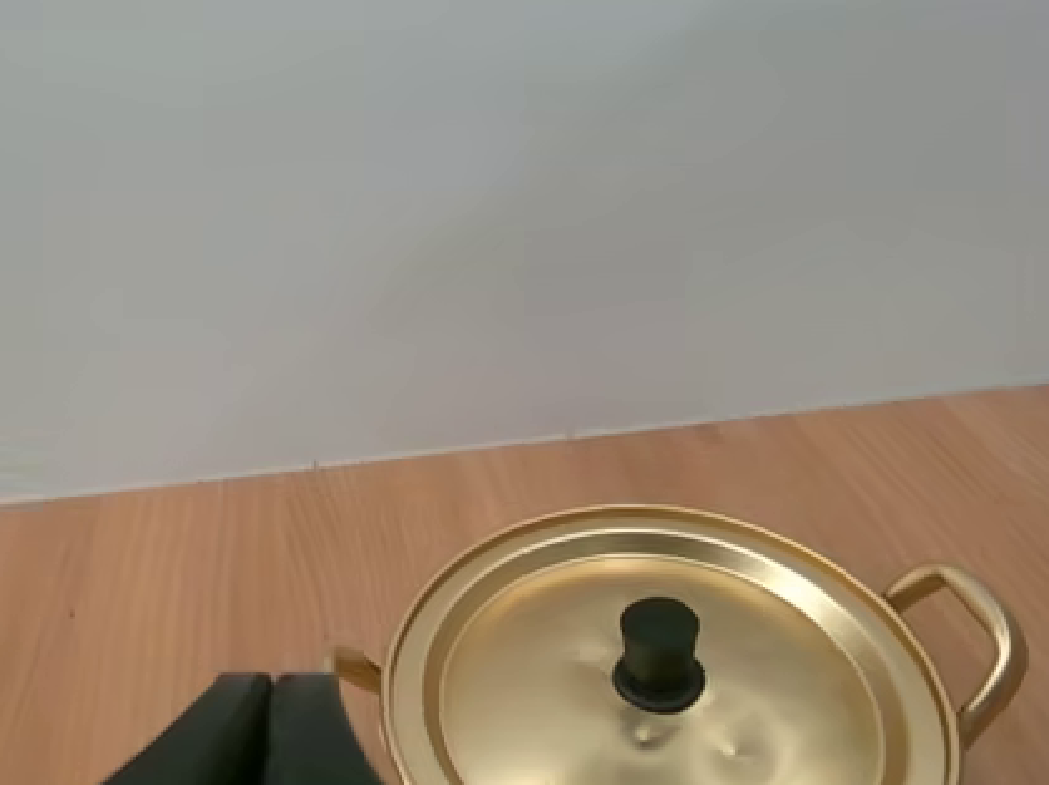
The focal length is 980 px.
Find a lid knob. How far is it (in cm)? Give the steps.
Pixel: (656, 673)
Endpoints: (658, 598), (658, 711)
Apparent span = 711 - 598 = 113 px
Real span ≈ 3.3 cm
Distance = focal length * real span / apparent span = 980 * 3.3 / 113 = 28.6 cm
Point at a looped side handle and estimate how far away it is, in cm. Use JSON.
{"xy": [929, 578], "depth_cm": 31.0}
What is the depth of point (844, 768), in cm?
27.7
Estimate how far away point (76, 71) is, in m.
0.392
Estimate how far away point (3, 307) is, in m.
0.453
